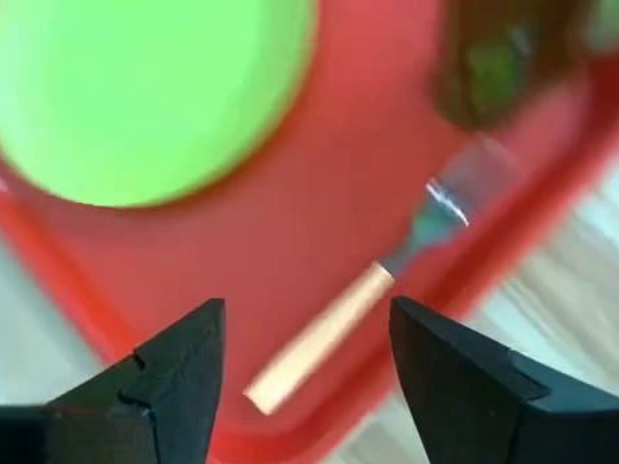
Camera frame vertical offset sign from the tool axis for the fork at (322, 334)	down
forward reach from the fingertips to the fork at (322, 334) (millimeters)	127
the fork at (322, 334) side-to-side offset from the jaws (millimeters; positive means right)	19
